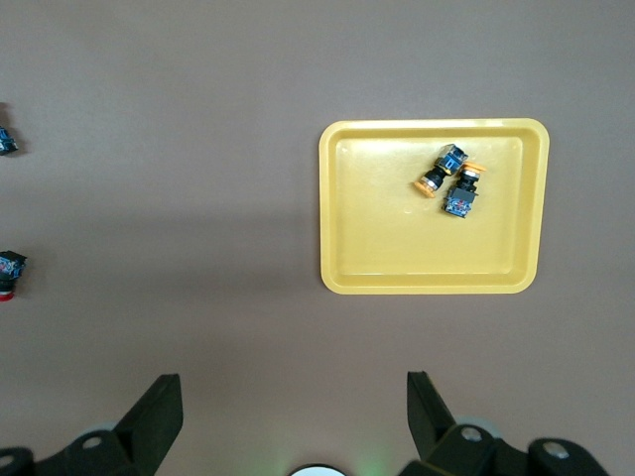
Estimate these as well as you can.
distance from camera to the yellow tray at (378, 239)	615 millimetres
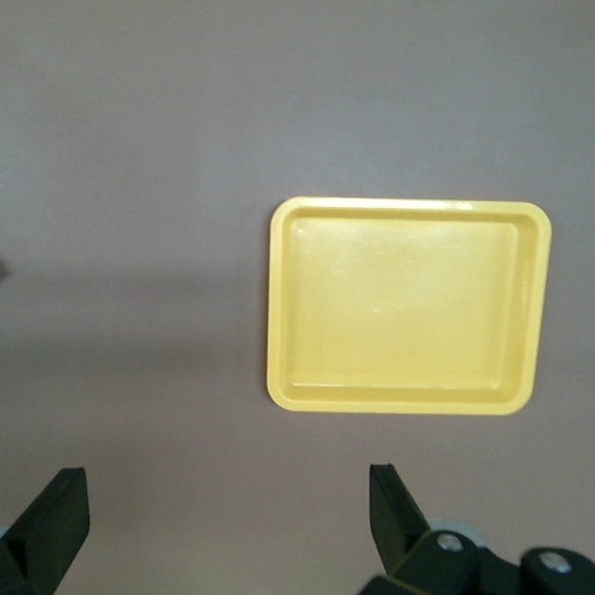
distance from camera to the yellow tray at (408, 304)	607 millimetres
